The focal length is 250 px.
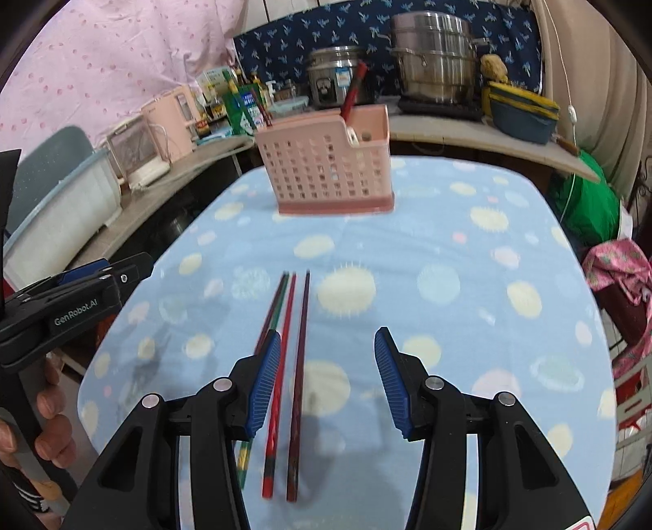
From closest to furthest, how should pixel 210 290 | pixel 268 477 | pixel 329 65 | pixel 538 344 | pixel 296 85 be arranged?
pixel 268 477, pixel 538 344, pixel 210 290, pixel 329 65, pixel 296 85

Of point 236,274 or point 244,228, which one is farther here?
point 244,228

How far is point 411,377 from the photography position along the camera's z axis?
8.0cm

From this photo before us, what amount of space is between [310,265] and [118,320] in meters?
0.337

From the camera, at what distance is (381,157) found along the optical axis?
0.991 ft

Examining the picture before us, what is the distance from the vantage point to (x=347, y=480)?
14.3 centimetres

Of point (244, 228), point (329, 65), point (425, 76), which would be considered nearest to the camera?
point (244, 228)

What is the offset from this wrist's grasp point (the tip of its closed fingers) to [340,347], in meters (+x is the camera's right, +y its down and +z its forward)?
(0.010, 0.032, 0.097)

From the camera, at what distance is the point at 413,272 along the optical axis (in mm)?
268

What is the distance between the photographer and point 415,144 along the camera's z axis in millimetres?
559

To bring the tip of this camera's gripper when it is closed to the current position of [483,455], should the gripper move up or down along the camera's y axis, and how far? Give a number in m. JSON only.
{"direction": "down", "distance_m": 0.020}

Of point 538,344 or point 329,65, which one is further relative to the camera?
point 329,65

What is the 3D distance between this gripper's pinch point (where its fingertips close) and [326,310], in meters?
0.129

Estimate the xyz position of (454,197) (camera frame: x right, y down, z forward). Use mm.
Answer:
(206, -125, 359)

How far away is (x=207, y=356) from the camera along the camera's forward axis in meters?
0.242

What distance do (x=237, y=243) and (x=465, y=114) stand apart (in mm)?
749

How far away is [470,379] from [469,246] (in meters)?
0.171

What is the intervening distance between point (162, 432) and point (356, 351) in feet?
0.609

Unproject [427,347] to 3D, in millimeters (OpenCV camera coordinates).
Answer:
(89, 65, 207)

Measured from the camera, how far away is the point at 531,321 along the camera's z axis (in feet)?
0.630

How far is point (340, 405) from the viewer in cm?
18.8

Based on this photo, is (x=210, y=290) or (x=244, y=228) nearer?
(x=210, y=290)

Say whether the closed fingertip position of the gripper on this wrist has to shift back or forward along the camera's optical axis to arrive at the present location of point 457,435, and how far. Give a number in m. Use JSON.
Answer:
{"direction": "back", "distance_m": 0.078}

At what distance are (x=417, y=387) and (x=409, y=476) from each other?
5.15 inches

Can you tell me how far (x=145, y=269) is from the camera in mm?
147

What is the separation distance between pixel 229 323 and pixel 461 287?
259mm

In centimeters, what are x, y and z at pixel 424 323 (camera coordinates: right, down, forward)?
(9.2, 4.7, 22.3)
